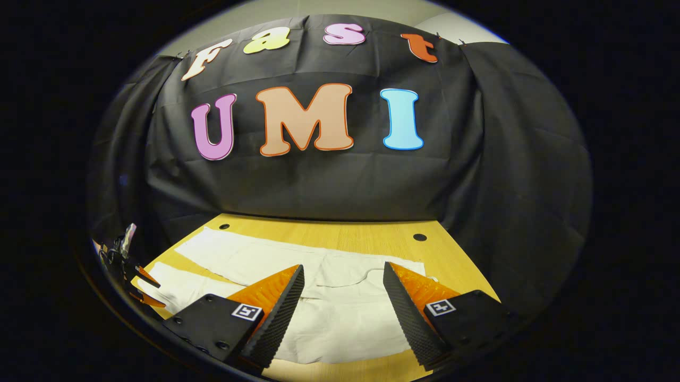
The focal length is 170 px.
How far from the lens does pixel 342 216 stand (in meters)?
0.641

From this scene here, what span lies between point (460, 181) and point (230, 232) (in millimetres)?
950

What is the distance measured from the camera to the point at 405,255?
0.460 metres

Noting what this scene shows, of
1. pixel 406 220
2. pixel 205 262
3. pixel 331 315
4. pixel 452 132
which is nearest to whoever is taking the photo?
pixel 331 315

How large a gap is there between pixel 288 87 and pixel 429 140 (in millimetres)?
515

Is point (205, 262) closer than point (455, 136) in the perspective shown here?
Yes

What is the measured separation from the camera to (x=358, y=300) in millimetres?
303

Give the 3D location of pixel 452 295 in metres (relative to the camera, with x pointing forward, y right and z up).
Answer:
(0.075, 0.074, -0.076)

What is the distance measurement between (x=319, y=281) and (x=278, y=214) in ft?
1.228

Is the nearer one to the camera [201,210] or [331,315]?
[331,315]

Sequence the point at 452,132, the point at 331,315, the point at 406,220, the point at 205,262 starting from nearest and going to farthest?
the point at 331,315 → the point at 205,262 → the point at 452,132 → the point at 406,220

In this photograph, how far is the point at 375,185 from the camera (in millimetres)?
580

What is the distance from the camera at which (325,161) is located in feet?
1.783

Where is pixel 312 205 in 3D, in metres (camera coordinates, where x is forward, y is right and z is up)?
(0.619, -0.104, -0.043)

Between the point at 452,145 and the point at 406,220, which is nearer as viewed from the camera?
the point at 452,145

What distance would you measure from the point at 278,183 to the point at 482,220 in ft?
2.955

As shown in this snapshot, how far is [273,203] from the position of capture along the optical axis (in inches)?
24.31

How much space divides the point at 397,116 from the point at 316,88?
0.923 ft

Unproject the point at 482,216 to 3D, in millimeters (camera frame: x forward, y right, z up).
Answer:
(579, 655, -113)

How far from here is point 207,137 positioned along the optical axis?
456 millimetres

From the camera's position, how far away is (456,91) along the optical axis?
425 millimetres

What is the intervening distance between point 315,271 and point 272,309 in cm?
35.5

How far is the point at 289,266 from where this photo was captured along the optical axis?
1.334 ft
